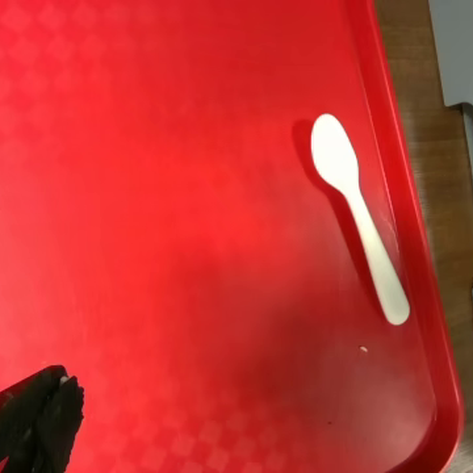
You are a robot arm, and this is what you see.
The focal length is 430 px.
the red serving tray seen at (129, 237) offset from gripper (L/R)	89 mm left
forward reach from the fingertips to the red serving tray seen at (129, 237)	152 mm
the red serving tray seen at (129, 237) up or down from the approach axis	down
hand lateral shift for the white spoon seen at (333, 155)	35 mm right
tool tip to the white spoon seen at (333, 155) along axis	219 mm
